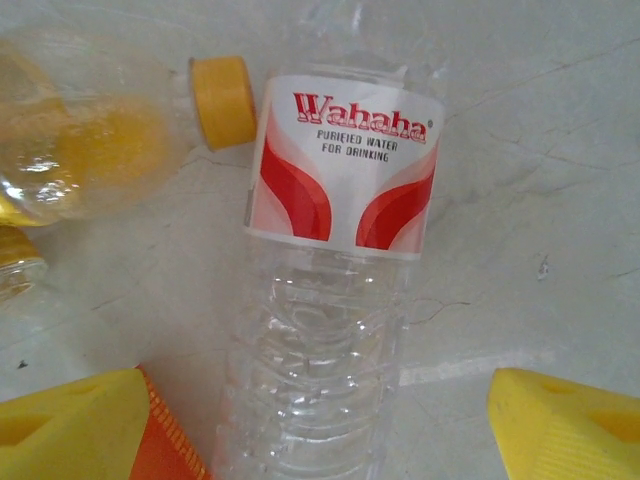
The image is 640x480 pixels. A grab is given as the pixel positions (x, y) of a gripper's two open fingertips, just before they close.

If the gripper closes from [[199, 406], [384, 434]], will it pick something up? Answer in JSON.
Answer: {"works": false, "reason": "slips"}

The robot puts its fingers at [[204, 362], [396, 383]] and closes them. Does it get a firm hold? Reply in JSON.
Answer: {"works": false, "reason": "slips"}

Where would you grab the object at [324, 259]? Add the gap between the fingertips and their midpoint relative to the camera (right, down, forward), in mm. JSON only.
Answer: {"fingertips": [[211, 205], [446, 238]], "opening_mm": 86, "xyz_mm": [6, -7, 142]}

